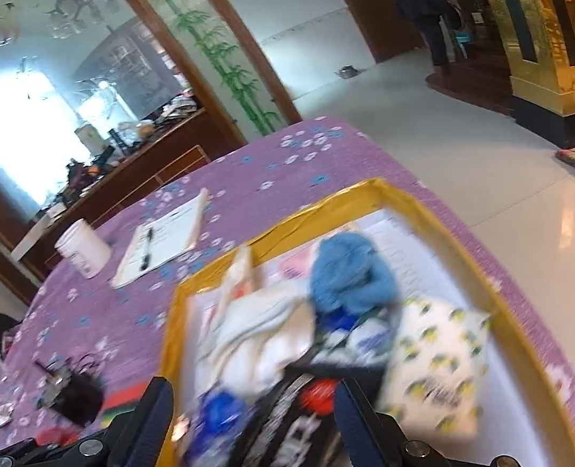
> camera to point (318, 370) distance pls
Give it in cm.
Roughly 16.9 centimeters.
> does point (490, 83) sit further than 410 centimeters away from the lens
no
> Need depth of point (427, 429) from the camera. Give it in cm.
Estimated at 11.8 centimeters.
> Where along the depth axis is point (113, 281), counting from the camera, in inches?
It's about 20.3 inches away.
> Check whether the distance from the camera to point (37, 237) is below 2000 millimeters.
yes
